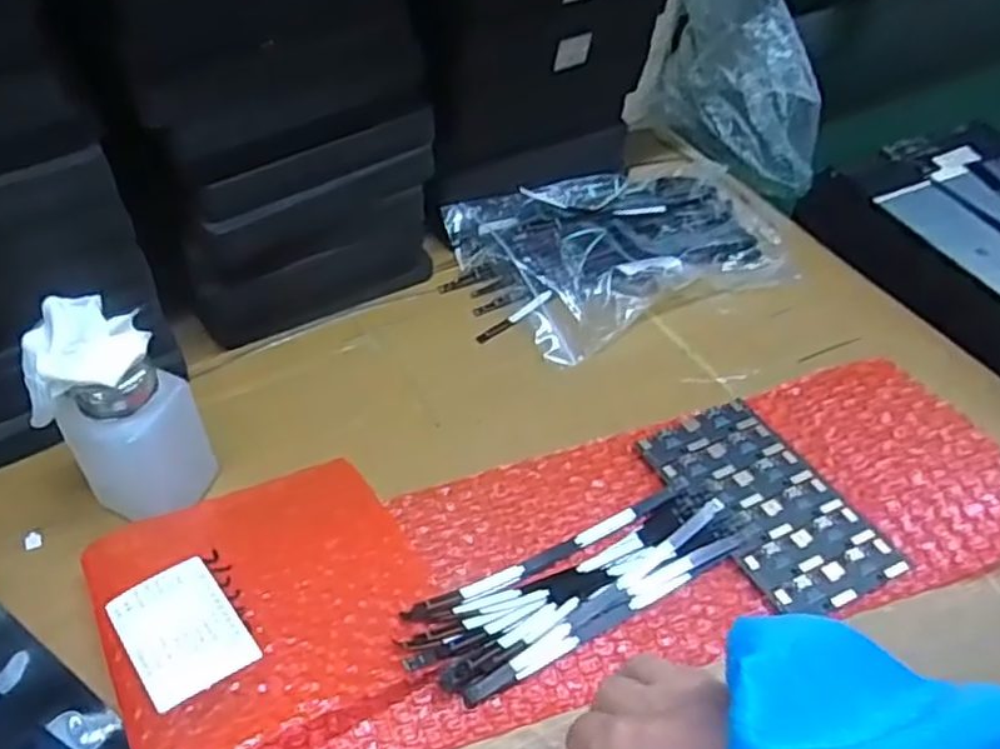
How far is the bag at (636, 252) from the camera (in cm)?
55.7
